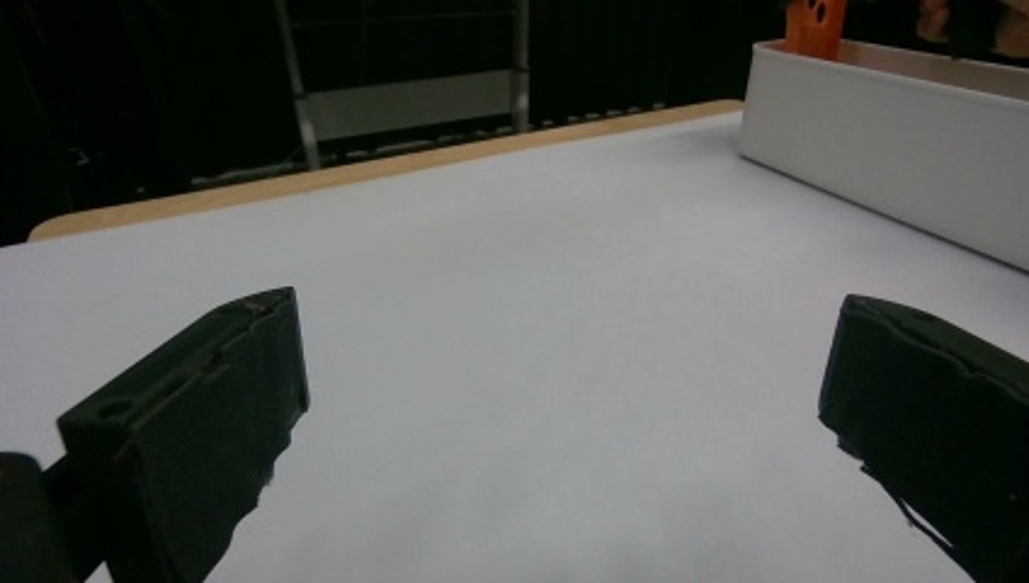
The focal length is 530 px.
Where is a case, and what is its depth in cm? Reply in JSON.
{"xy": [809, 25], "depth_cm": 41.4}
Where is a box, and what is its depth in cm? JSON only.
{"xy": [874, 134], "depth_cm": 37.3}
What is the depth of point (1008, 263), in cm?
33.1
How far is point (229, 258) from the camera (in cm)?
33.3
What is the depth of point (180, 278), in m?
0.313
